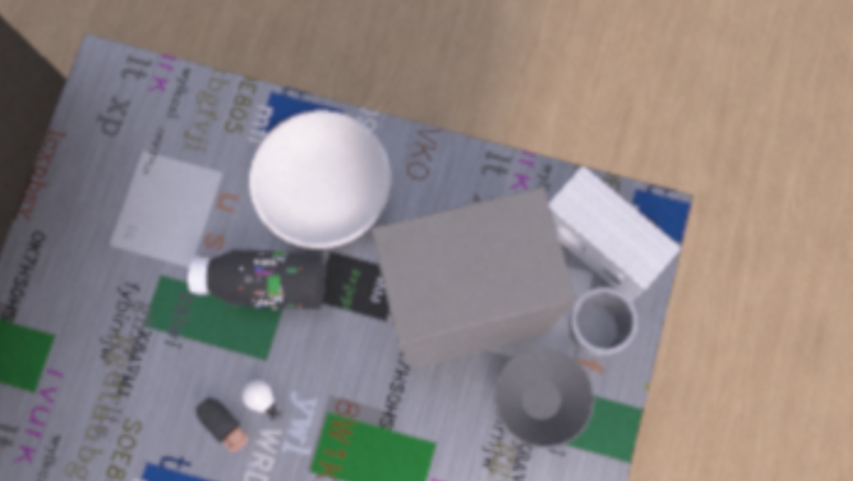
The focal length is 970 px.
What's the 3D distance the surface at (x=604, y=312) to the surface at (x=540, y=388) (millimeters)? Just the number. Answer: 84
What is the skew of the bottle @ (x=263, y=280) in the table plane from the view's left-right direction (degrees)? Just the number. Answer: 3
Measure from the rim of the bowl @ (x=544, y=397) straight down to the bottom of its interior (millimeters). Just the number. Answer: 30
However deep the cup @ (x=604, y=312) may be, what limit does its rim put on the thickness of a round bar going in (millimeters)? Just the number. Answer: 45
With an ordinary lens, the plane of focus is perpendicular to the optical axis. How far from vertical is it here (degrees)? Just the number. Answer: 78
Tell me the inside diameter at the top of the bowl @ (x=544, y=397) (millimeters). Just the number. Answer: 78
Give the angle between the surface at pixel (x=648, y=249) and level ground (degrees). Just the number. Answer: 0
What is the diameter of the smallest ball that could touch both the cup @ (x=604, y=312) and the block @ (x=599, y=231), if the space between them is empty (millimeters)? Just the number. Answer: 14
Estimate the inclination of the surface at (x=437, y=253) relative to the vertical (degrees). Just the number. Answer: 90
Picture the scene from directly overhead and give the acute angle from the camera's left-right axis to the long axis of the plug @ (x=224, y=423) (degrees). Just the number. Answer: 46
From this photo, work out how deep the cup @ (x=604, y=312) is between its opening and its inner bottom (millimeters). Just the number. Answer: 56
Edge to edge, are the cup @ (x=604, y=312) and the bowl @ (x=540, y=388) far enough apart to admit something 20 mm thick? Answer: No
